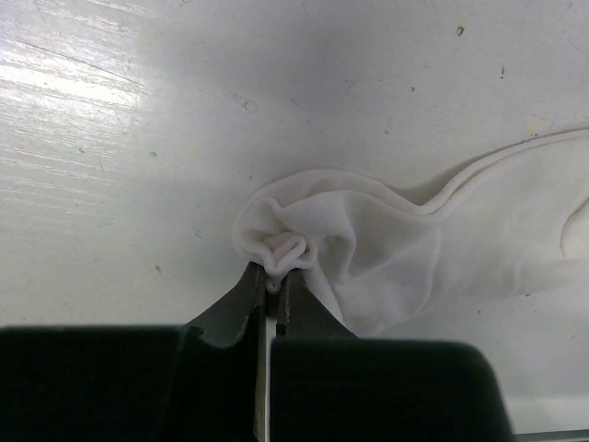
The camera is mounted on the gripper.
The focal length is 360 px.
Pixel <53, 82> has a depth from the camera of 10.4 cm.
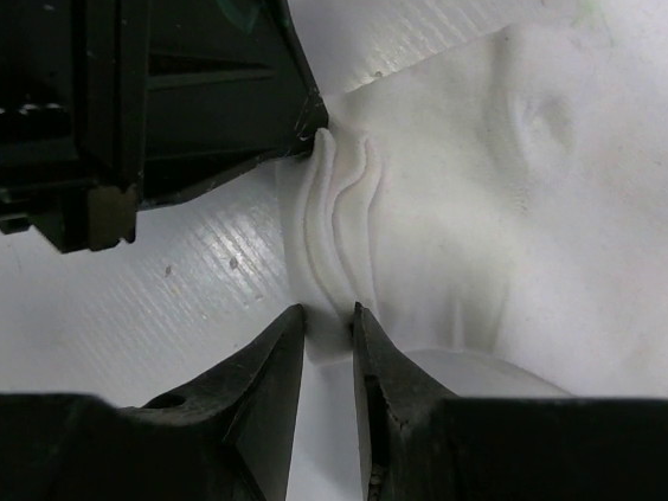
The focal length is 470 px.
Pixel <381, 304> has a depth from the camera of 15.6 cm.
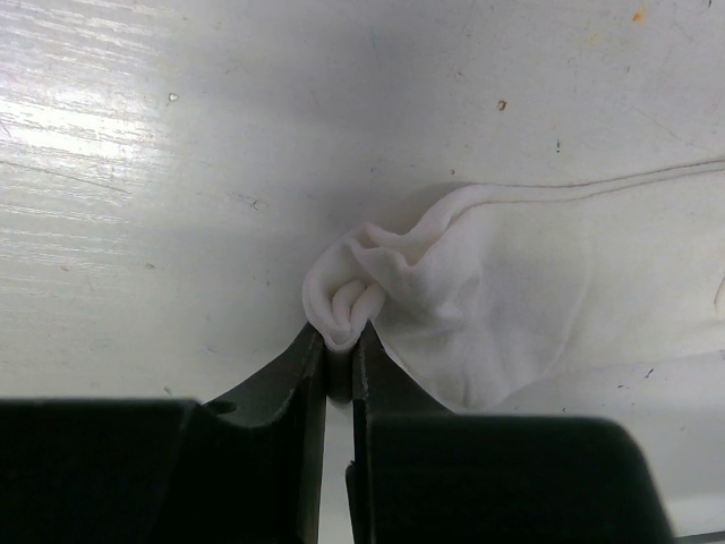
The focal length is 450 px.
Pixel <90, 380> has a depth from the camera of 14.5 cm.
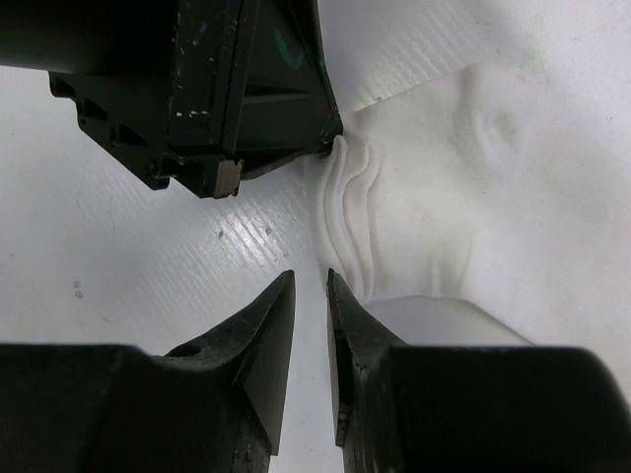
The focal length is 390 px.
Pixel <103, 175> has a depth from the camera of 19.6 cm.
